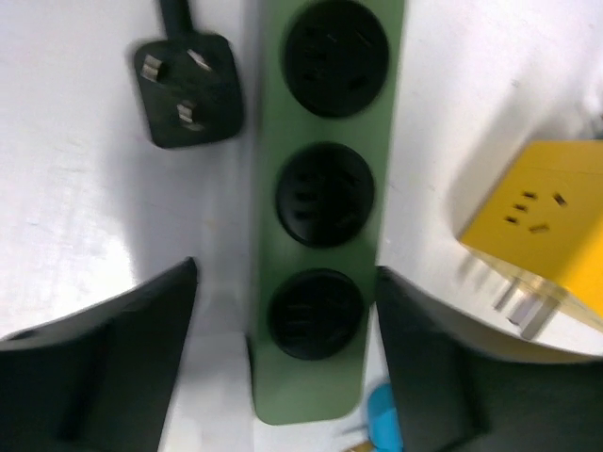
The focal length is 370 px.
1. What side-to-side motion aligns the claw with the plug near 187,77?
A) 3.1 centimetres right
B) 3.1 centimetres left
B
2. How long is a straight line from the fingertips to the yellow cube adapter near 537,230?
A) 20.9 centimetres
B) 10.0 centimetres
B
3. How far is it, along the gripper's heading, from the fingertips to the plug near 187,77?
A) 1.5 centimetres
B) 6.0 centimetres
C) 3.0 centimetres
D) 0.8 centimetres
C
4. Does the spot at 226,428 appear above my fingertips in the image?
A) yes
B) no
B
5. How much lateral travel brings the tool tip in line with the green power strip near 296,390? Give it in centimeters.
0.5 centimetres right
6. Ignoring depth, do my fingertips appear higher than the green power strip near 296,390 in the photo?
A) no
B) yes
B
